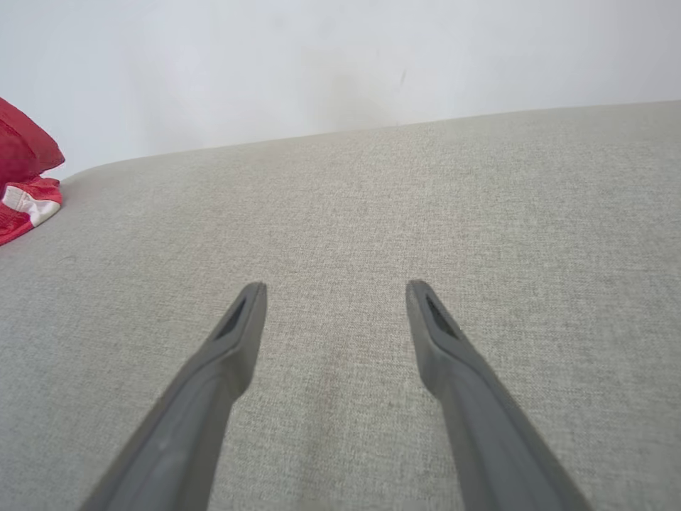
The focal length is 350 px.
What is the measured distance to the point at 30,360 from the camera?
0.211 metres

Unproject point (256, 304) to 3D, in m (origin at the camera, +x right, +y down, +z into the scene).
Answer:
(-0.024, 0.014, 0.101)

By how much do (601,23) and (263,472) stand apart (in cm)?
57.7

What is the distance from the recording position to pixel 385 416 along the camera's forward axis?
0.135 m

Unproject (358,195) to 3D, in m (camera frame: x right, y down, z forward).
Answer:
(0.014, -0.043, 0.255)

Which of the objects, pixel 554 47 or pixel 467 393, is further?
pixel 554 47

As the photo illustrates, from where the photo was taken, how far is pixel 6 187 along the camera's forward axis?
1.189 ft

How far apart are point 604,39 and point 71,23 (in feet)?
2.703

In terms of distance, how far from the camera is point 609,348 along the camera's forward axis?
13.1 centimetres

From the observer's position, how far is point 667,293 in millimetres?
141

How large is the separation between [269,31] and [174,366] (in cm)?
52.6

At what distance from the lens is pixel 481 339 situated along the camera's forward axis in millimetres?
148

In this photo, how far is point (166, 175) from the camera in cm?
39.4

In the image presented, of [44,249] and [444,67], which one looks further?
[444,67]

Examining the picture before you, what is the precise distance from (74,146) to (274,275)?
844 millimetres

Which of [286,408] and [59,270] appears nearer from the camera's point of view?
[286,408]

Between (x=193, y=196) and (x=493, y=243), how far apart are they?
10.24 inches

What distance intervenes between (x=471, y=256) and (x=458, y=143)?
0.146 meters

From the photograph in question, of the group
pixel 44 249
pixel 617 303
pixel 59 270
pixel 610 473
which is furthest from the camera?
pixel 44 249

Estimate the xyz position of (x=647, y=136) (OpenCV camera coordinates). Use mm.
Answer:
(215, -83, 238)

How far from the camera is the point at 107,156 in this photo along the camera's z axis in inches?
30.75

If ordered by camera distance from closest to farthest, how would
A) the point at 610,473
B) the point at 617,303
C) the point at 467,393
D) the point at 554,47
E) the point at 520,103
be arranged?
the point at 467,393, the point at 610,473, the point at 617,303, the point at 554,47, the point at 520,103

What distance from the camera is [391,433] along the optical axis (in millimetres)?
130
